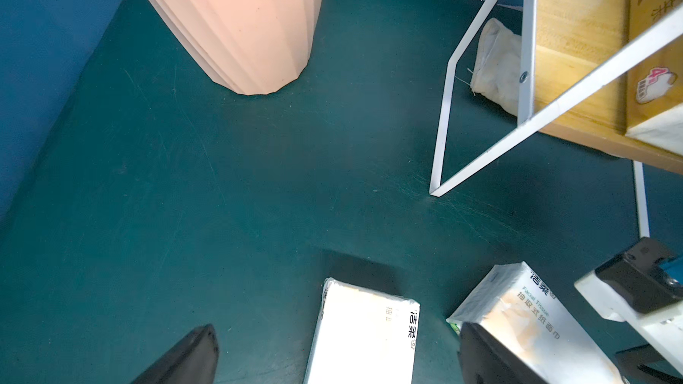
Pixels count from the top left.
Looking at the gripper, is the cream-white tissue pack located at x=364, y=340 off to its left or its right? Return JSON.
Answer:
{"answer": "right"}
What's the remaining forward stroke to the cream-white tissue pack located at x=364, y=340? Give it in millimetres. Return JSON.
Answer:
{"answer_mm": 74}
